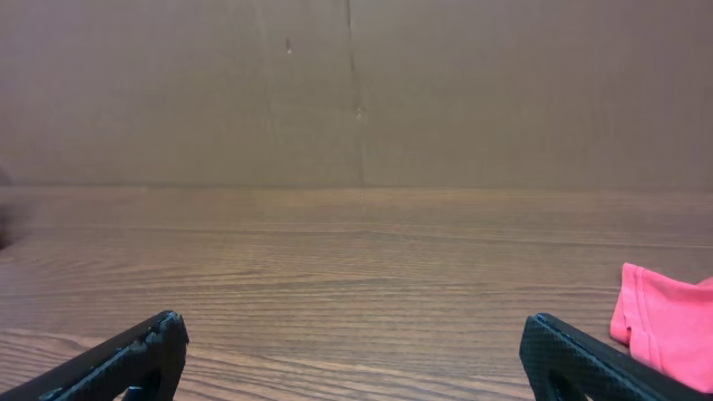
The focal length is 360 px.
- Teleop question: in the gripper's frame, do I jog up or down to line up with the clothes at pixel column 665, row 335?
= Down.
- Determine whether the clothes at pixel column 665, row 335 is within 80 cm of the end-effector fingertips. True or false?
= True.
